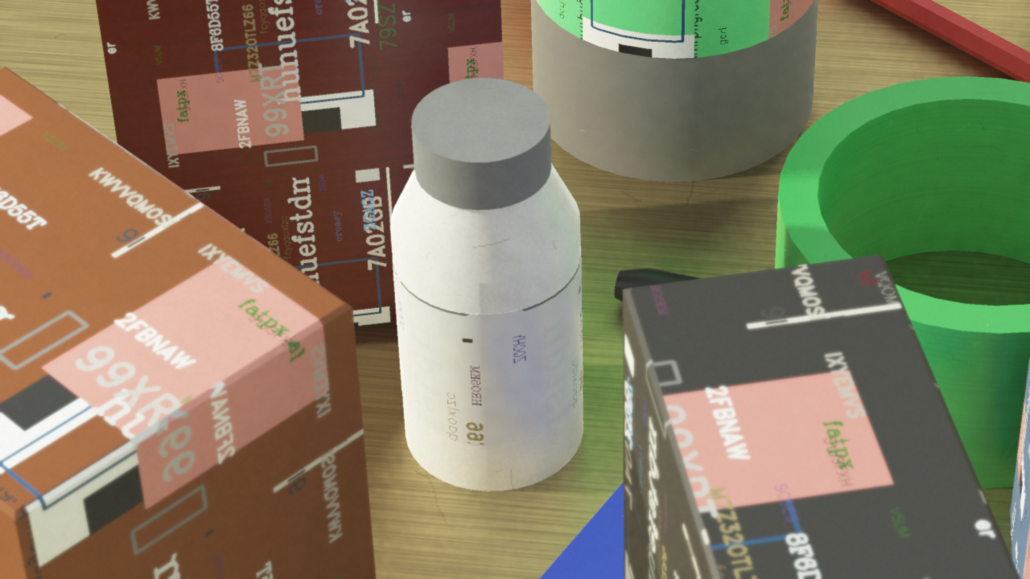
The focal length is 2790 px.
How far off is the bottle @ (x=488, y=290) from whoever took this picture?
Answer:
The depth is 60.7 cm.
Tell me which of the surface at (x=323, y=527) and the surface at (x=507, y=384) sits nearer to the lens.
Answer:
The surface at (x=323, y=527) is nearer.
depth of the surface at (x=818, y=549)
Answer:
37.1 cm from the camera.
Depth-wise, how much farther is the surface at (x=105, y=130) than the surface at (x=416, y=147)?
Answer:
The gap is 15.4 cm.
Give me the difference in range between the surface at (x=458, y=356) and the surface at (x=191, y=257), the first being farther.
Answer:
Looks like 19.3 cm.
